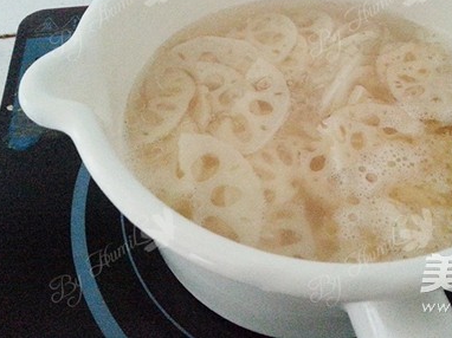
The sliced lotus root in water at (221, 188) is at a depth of 0.37 m.
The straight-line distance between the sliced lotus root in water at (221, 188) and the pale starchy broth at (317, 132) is 0.05 m.
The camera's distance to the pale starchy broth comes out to 0.40 m.
